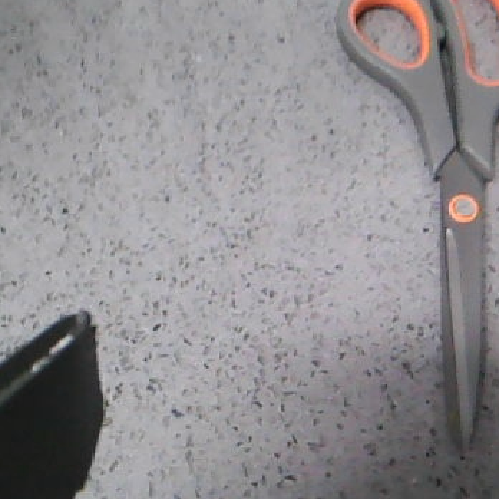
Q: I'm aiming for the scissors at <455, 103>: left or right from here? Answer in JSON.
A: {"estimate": "right"}
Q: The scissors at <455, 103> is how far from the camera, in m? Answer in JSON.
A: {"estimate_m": 0.278}
